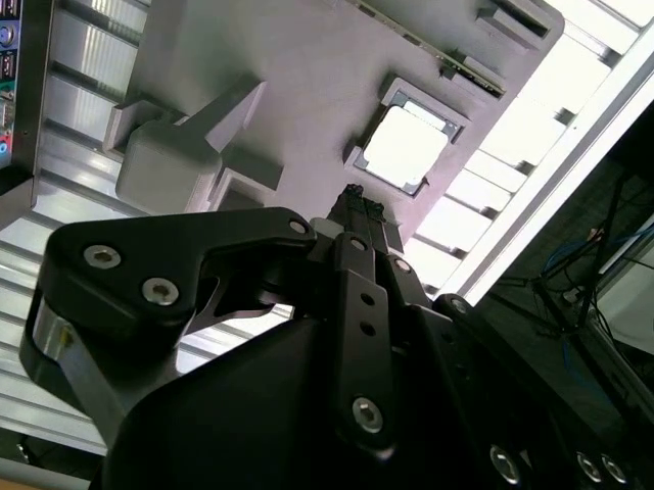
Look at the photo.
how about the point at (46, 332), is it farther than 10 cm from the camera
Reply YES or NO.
NO.

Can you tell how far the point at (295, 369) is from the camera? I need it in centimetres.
The point at (295, 369) sits 7.4 cm from the camera.

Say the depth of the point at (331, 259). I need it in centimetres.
The point at (331, 259) is at a depth of 11.2 cm.

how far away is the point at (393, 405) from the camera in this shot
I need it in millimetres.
The point at (393, 405) is at a depth of 68 mm.

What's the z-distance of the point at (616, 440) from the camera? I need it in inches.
The point at (616, 440) has a depth from the camera of 68.8 in.

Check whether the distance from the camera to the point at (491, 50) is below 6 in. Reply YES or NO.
NO.

